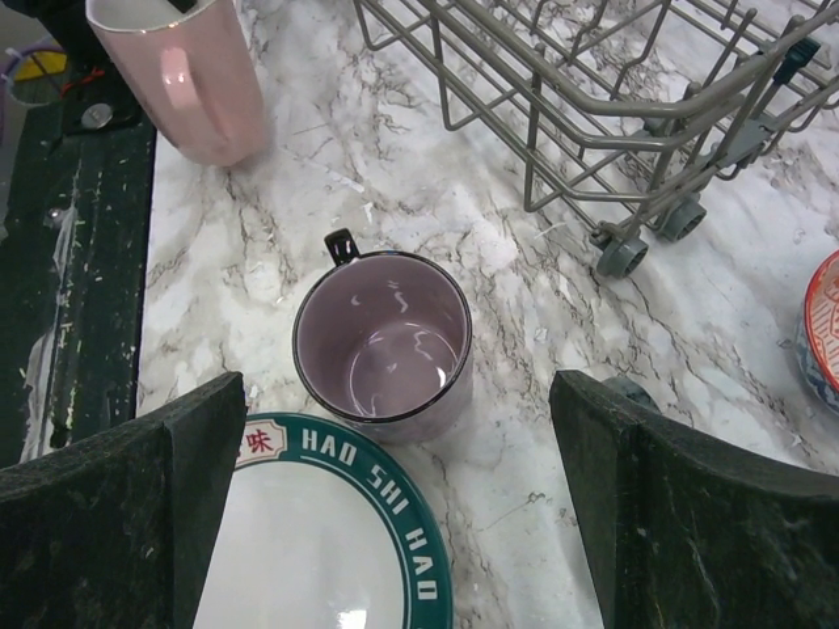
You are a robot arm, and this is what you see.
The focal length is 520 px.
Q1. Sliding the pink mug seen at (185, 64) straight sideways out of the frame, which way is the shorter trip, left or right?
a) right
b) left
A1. b

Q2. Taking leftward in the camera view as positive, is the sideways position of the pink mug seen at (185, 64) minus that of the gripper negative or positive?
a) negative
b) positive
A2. b

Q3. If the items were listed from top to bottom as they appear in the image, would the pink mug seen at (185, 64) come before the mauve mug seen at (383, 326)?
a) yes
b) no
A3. a

